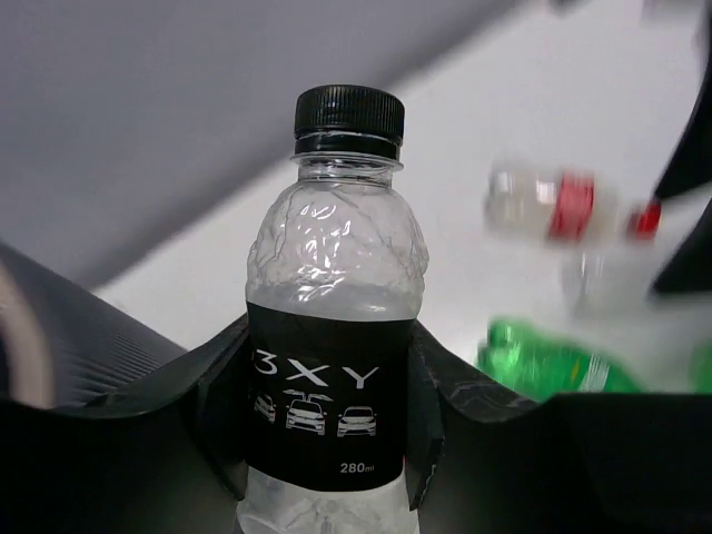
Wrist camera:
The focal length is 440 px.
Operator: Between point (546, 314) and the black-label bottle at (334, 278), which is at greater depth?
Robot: I'd go with point (546, 314).
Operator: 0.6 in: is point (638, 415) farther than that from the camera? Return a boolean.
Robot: true
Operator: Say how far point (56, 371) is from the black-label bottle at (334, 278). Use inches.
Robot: It comes to 5.8 in.
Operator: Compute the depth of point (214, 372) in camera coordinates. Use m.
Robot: Roughly 0.092 m.
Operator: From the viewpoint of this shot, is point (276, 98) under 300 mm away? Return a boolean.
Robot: false
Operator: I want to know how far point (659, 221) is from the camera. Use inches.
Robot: The camera is 16.1 in from point (659, 221).
